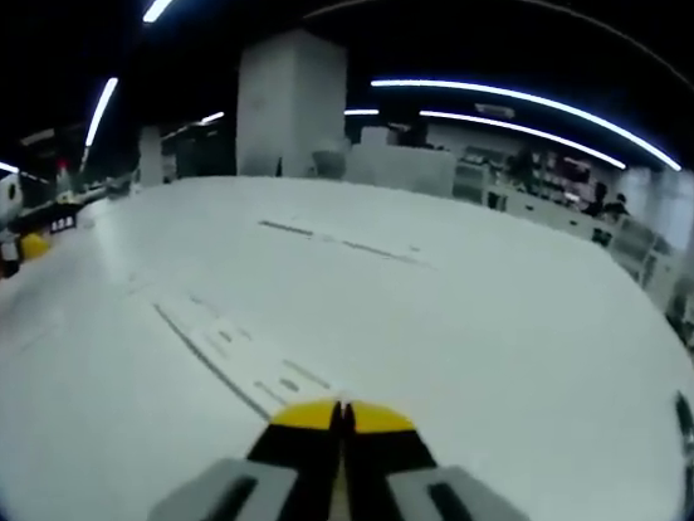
viewer distance to the point at <514, 141>: 343cm
depth of the point at <502, 433>: 10cm
the point at <399, 93> ↔ the point at <521, 166> distance: 240cm
the white pillar near <289, 105> distance from viewpoint: 253cm
line length the long slotted strip near <229, 349> to the white pillar near <289, 105>: 303cm
